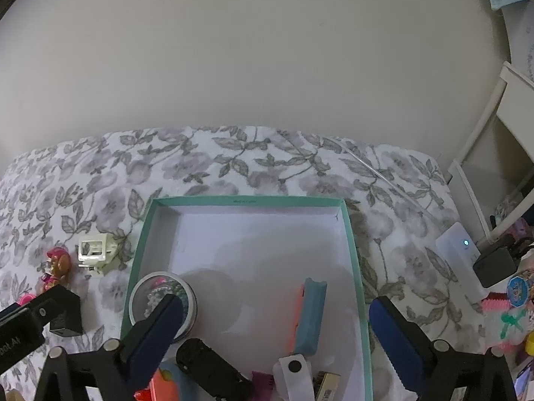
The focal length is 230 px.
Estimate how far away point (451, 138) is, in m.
0.35
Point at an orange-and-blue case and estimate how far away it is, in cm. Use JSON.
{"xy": [309, 318], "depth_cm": 17.7}
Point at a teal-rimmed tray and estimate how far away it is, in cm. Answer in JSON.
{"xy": [248, 200], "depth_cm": 26.2}
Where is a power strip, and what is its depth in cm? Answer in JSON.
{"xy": [457, 250], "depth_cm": 23.7}
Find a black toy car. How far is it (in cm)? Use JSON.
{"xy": [214, 374], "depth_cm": 16.1}
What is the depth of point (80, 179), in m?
0.31
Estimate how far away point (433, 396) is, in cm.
4.1
